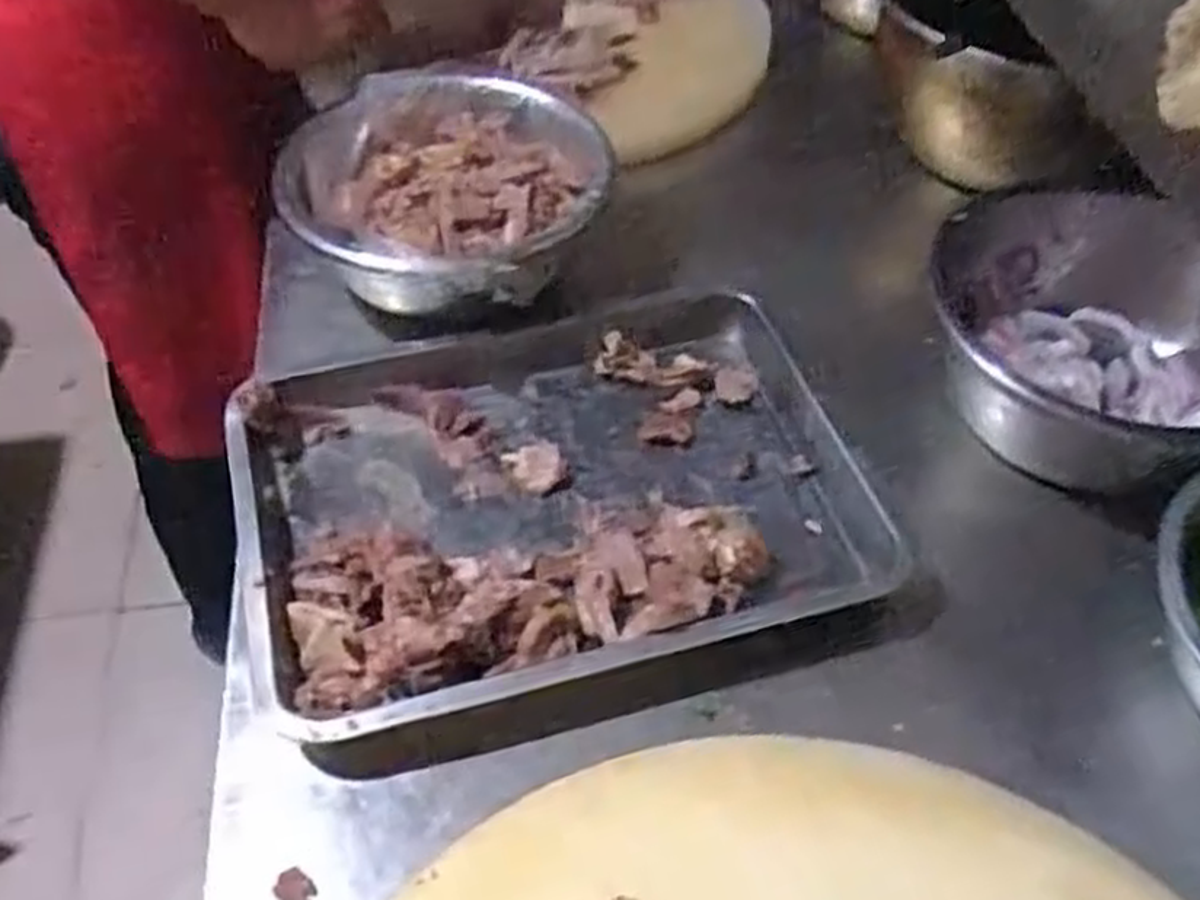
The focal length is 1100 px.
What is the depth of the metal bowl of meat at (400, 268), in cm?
83.9
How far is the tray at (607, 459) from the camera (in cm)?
70.5
